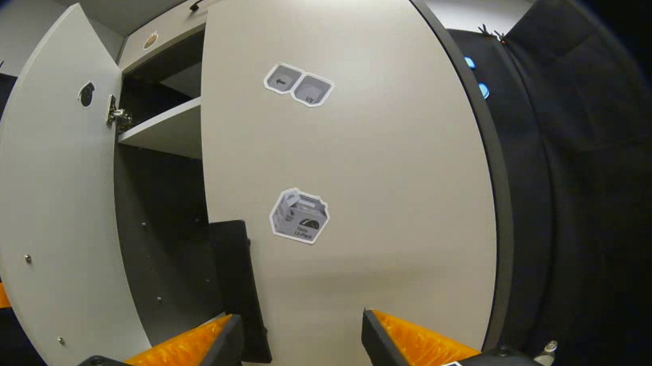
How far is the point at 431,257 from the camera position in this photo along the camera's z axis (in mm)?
193

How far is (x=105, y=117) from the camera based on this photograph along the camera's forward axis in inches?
12.11

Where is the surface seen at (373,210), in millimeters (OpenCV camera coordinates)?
(39, 25, 207)

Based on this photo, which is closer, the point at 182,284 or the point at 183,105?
the point at 183,105

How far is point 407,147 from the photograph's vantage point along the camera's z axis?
0.677ft

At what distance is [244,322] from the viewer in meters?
0.19

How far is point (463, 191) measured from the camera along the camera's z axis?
0.19 metres

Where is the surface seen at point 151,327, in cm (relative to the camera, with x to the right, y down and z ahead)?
(-29.8, 28.5, 30.1)

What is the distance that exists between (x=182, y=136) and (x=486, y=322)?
0.54 meters

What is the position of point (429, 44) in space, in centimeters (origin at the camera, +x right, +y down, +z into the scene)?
(10.9, -16.1, 21.0)

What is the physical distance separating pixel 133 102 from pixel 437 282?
0.58 m

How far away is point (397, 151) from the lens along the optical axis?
20.8 centimetres

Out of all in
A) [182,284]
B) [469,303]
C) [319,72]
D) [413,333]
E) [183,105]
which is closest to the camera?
[413,333]

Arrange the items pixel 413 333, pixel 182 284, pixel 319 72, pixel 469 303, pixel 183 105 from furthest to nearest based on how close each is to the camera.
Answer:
pixel 182 284 > pixel 183 105 > pixel 319 72 > pixel 469 303 > pixel 413 333

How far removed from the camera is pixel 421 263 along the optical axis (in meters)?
0.19

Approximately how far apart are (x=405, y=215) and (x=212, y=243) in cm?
16.8

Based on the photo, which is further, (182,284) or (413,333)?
(182,284)

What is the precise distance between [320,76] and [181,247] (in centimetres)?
45.3

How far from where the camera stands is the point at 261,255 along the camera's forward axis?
221 millimetres

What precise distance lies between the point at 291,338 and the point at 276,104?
261 mm

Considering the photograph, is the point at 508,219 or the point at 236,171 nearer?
the point at 508,219

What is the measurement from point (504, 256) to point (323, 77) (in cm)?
24.7

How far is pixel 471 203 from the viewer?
0.19 meters
